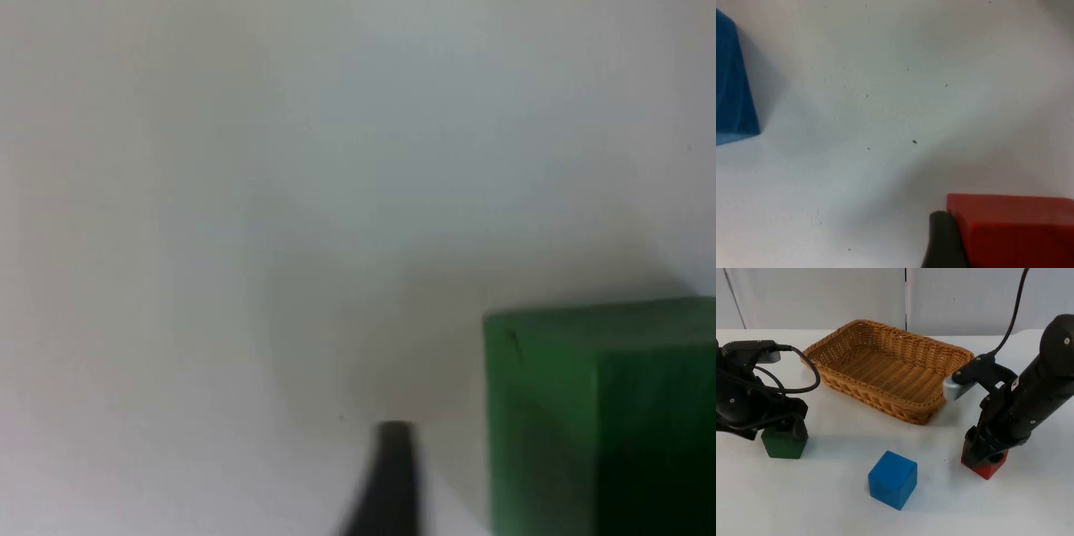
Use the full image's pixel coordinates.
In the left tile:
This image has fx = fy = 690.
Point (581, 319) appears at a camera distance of 129 millimeters.
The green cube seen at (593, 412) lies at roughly 97 millimeters from the camera.
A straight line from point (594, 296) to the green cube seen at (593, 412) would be 55 millimeters long.
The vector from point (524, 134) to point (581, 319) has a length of 41 millimeters.
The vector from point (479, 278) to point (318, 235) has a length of 35 millimeters.
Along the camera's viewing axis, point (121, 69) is 135 millimeters out.
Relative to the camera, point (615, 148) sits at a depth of 147 millimeters.
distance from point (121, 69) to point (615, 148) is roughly 101 millimeters
